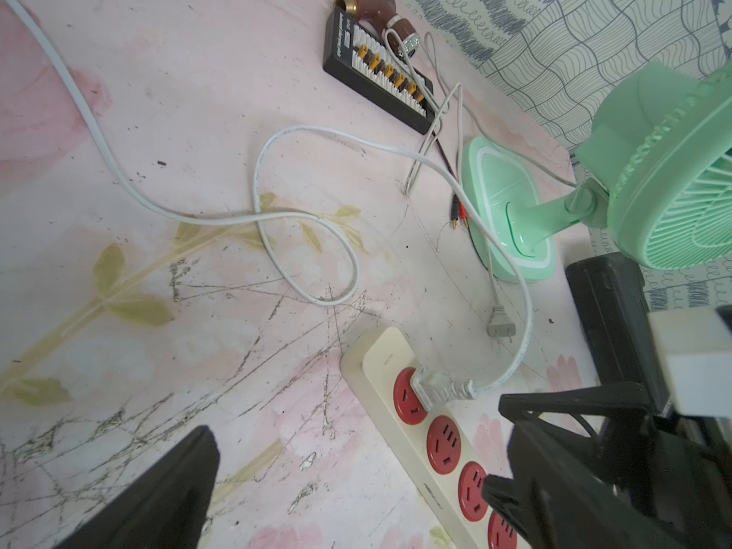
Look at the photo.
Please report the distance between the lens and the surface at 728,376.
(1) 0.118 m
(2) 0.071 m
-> 1
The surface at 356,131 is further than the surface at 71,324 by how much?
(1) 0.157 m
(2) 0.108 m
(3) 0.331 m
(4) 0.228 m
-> 1
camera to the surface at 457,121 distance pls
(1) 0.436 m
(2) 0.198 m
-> 1
